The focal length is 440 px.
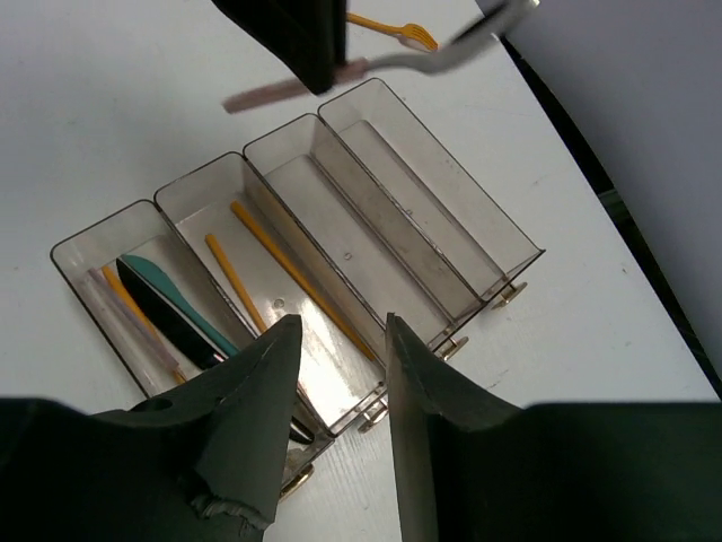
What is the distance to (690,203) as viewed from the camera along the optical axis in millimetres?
432

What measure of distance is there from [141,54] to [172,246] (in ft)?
0.71

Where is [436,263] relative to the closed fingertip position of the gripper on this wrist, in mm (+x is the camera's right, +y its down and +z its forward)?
(70, -28, 227)

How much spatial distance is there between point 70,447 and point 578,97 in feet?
1.94

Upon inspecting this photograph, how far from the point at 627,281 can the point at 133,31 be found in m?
0.58

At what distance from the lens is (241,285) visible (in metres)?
0.38

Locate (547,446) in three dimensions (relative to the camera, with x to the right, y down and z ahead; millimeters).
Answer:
(14, 13, 33)

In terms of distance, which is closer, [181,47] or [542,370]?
[542,370]

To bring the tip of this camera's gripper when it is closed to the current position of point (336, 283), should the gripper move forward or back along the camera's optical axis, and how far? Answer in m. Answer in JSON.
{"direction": "forward", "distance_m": 0.206}

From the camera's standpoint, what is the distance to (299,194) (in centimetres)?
42.4

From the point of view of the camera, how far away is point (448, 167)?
0.41m

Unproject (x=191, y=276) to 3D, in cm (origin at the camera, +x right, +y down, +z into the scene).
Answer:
(-14.4, -0.1, 37.4)

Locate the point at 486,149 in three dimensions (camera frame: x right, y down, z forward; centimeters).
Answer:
(14.0, -14.3, 49.1)

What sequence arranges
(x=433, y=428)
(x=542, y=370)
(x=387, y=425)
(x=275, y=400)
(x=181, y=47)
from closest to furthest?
(x=433, y=428) → (x=275, y=400) → (x=387, y=425) → (x=542, y=370) → (x=181, y=47)

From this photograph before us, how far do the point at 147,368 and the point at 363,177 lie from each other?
0.774 ft

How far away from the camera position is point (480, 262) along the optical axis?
0.44m

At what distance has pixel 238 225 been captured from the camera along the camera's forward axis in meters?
0.40

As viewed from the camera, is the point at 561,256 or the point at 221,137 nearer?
the point at 221,137

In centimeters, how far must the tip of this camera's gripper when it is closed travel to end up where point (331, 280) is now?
21.8

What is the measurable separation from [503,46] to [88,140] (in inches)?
19.55

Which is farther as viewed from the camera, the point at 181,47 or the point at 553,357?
the point at 181,47

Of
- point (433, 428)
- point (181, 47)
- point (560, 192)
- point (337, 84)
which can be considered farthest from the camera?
point (560, 192)

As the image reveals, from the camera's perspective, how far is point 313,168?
436mm

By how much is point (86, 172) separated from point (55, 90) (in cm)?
9.4

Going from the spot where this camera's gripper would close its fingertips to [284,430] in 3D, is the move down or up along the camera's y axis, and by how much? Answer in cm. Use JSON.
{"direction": "down", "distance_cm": 2.7}

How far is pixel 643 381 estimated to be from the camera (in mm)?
433

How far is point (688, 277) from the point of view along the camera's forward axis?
460 mm
